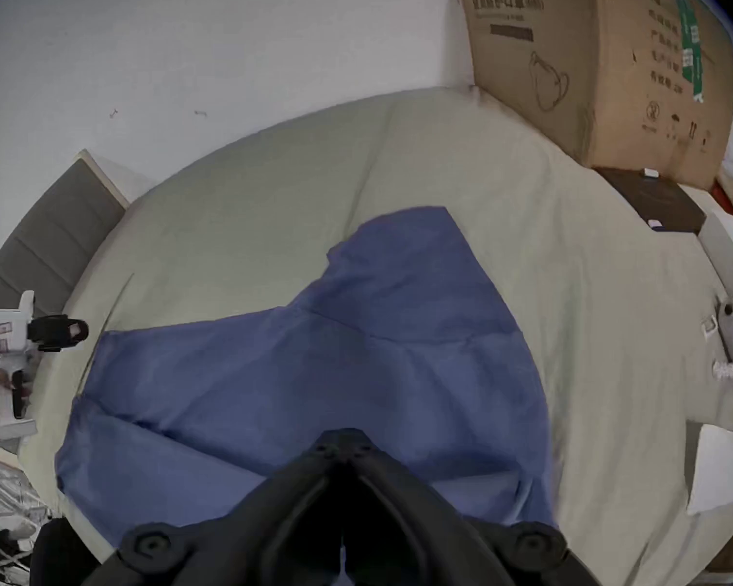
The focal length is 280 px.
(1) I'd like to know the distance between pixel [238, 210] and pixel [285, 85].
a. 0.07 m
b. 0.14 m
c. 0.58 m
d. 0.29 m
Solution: c. 0.58 m
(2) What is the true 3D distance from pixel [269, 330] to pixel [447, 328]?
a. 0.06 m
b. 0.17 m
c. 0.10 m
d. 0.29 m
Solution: b. 0.17 m
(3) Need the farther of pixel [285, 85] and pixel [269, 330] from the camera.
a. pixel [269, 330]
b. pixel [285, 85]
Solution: b. pixel [285, 85]
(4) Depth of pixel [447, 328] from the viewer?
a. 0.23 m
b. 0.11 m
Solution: a. 0.23 m
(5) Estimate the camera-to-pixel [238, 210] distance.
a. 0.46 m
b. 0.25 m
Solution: a. 0.46 m
